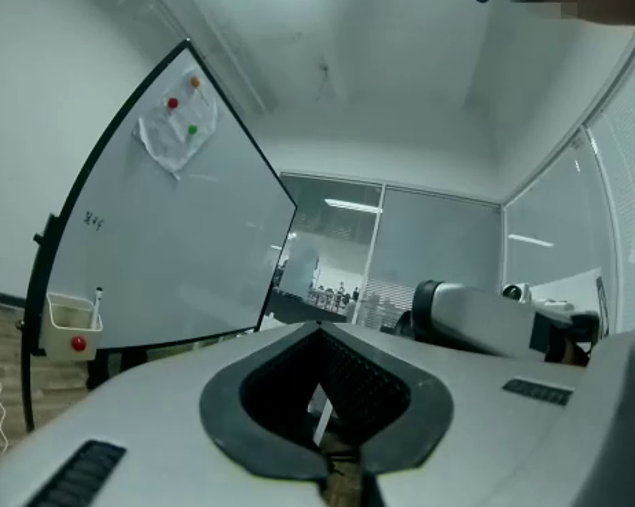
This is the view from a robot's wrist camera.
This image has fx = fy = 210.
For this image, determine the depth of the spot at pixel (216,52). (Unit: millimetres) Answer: 1781 mm
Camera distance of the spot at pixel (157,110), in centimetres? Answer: 37.7 cm
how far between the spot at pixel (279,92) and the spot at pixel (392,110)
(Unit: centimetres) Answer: 167.9 cm
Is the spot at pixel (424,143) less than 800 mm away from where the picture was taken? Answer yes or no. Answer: no
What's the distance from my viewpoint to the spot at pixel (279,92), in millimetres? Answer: 2487 mm
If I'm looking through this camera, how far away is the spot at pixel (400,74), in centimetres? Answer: 179.3 cm
